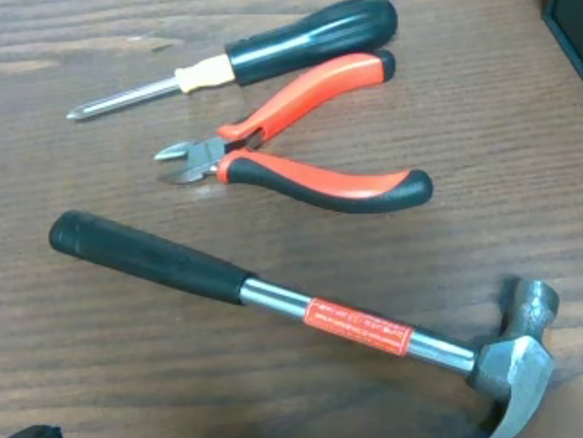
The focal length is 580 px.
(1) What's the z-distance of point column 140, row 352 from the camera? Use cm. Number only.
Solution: 20.4
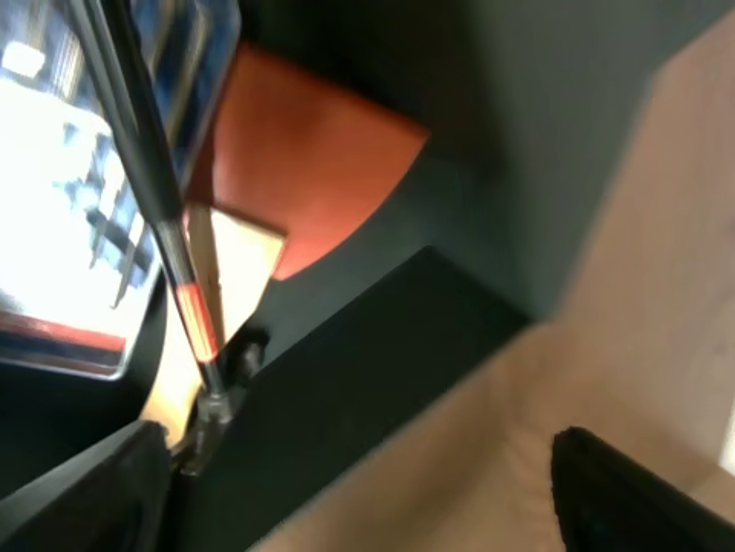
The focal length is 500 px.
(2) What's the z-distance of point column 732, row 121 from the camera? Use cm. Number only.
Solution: 33.6
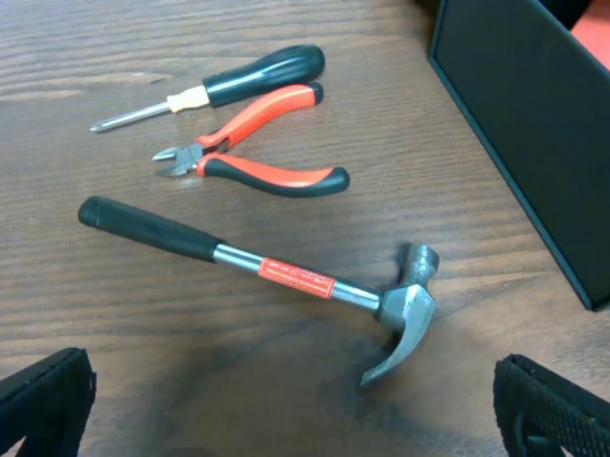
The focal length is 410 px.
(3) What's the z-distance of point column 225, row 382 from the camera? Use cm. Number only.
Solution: 17.6
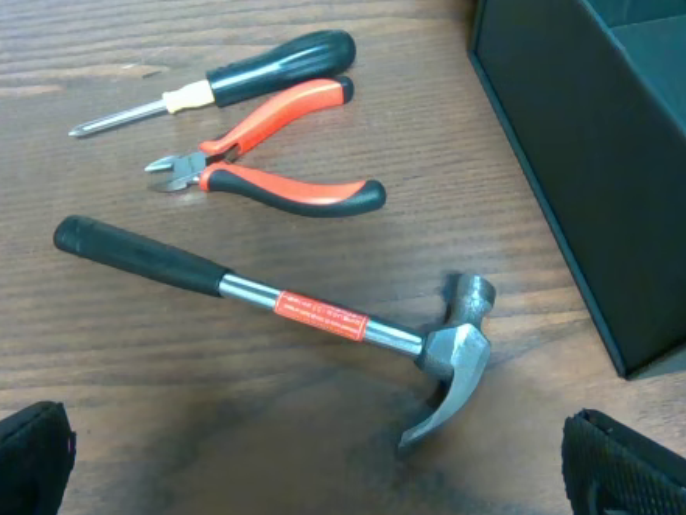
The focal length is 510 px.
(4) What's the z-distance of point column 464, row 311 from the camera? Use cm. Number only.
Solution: 18.5
